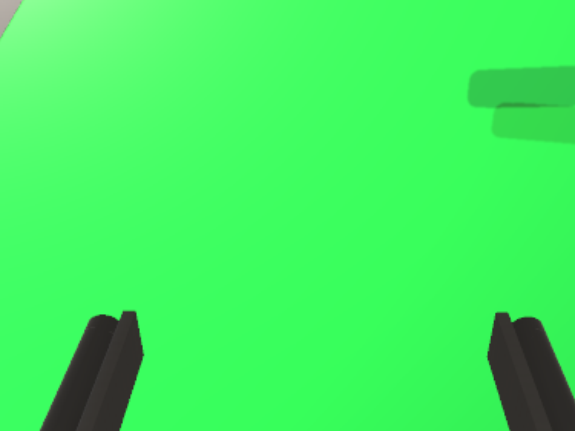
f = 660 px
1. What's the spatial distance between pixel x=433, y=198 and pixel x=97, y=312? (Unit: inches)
5.9 in
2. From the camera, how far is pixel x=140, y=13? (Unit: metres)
0.214 m
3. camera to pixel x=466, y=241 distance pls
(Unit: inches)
9.9 in
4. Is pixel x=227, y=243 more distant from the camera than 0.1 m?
yes
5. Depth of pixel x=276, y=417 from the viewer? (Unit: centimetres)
31.6 cm
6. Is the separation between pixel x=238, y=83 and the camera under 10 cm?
no
